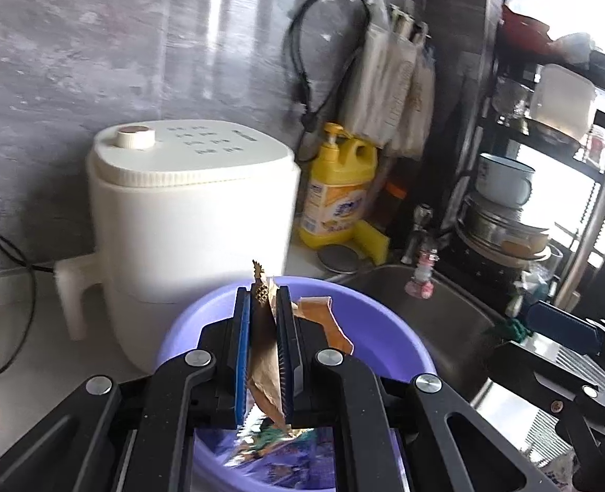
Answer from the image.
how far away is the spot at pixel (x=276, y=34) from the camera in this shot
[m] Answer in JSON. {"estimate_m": 0.421}
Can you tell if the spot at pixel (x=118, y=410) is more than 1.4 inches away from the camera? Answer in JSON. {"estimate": true}
